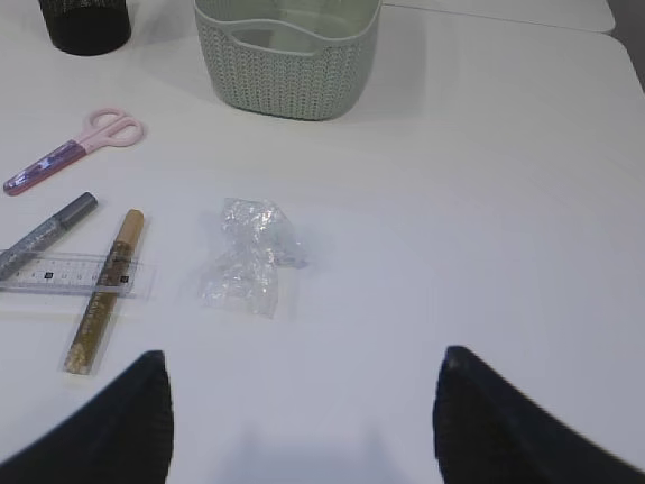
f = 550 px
required lateral move for the scissors at <107, 124>: Left.
